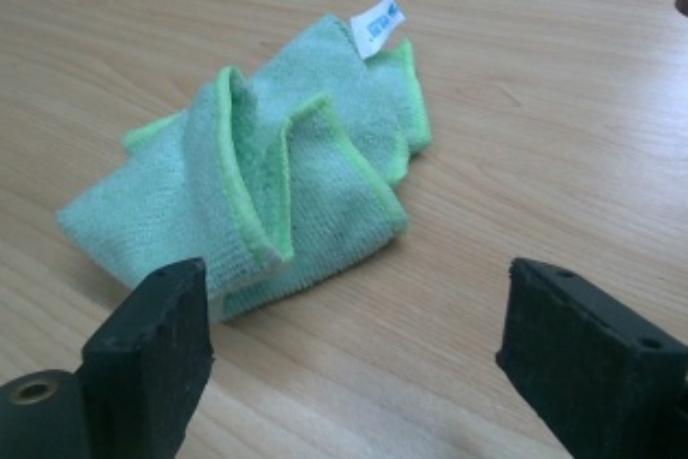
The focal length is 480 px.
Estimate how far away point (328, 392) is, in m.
0.144
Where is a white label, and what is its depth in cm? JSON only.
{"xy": [383, 25], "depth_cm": 24.6}
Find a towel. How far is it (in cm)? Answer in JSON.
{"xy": [330, 112], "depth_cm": 17.2}
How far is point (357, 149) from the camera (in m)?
0.174
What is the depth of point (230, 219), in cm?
13.3
